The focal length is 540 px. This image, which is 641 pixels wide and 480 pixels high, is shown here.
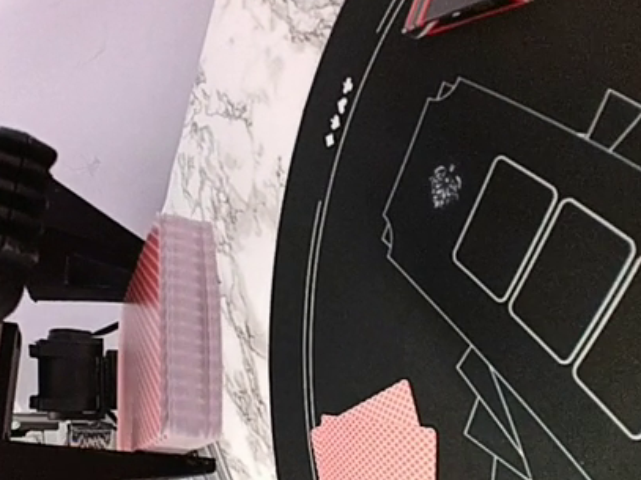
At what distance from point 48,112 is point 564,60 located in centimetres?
55.7

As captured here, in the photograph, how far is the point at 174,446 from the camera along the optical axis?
0.428 ft

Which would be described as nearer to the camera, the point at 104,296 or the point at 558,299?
the point at 558,299

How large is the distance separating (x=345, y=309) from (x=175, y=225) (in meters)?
0.145

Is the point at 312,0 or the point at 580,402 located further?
the point at 312,0

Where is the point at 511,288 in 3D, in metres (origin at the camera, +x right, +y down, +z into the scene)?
(0.069, 0.017, 0.188)

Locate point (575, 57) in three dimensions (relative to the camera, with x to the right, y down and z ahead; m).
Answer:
(0.089, -0.062, 0.167)

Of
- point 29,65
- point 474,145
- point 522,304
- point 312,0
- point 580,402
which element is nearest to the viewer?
point 580,402

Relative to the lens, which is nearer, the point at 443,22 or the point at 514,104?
the point at 514,104

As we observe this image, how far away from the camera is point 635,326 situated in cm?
14.3

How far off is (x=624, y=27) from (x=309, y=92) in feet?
0.683

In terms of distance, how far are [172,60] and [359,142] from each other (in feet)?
1.250

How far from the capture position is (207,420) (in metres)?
0.126

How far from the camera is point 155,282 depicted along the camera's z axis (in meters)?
0.142

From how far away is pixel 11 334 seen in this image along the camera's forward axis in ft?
0.571

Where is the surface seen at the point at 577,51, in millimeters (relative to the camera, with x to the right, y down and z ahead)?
(90, -65, 167)

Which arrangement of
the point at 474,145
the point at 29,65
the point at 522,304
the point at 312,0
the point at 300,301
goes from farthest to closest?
the point at 29,65, the point at 312,0, the point at 300,301, the point at 474,145, the point at 522,304

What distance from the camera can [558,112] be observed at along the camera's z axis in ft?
0.572

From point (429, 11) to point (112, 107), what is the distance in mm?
461

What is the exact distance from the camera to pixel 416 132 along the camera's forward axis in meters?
0.240

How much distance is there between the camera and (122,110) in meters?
0.589

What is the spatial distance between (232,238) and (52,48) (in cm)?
31.6

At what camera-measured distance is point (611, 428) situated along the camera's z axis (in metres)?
0.145
